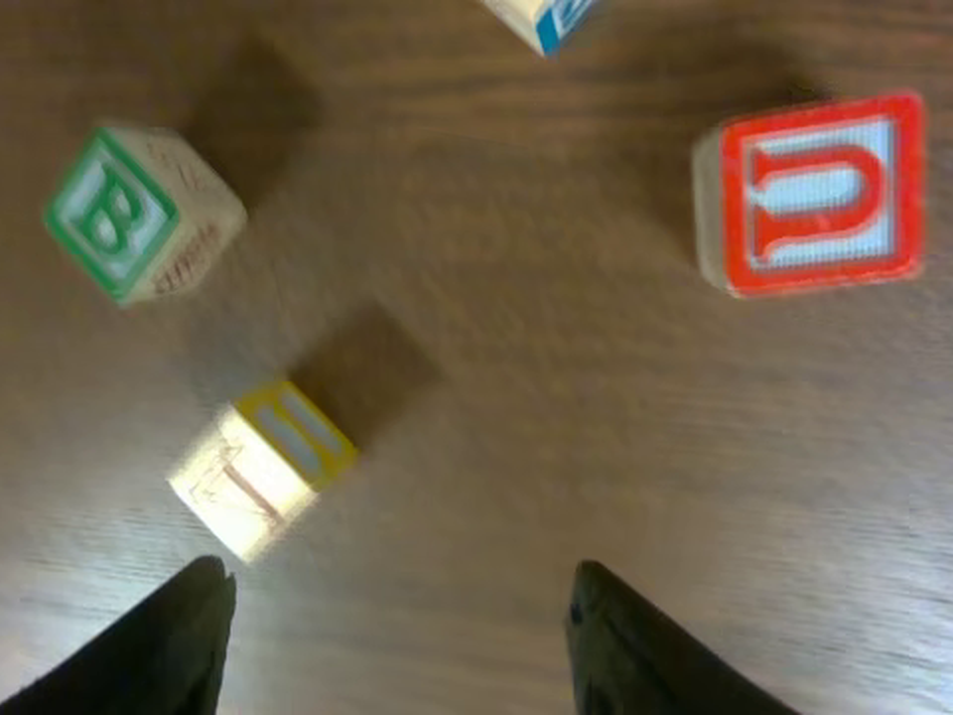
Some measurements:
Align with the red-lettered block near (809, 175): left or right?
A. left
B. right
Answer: B.
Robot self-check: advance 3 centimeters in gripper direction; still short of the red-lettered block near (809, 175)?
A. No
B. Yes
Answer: B.
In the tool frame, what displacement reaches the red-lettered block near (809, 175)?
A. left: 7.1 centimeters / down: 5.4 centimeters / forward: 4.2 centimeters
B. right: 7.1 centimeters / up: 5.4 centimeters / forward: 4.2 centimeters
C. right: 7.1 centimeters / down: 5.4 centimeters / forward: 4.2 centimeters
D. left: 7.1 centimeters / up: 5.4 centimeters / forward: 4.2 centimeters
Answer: B.
